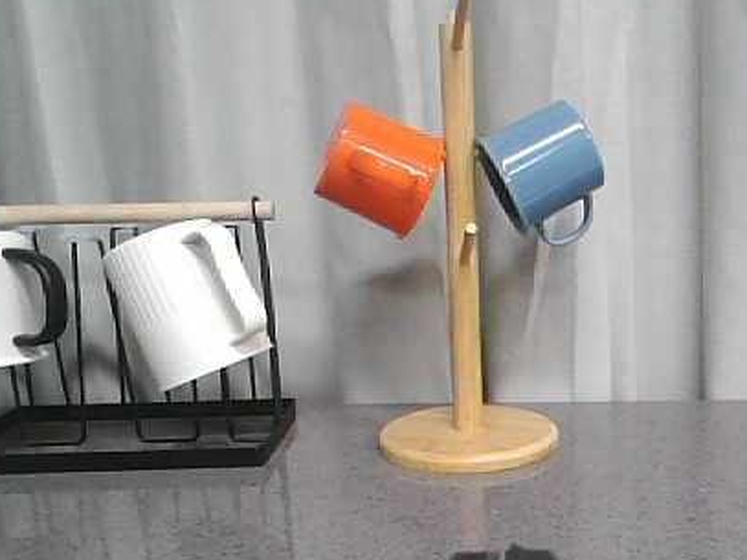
From the image, the width of the orange mug at 379,169 is estimated at seven centimetres.
For the blue mug at 542,164, the width is seven centimetres.
Measured point to point, the wooden mug tree at 463,237 and the orange mug at 379,169 are seven centimetres apart.
The depth of the blue mug at 542,164 is sixty-two centimetres.
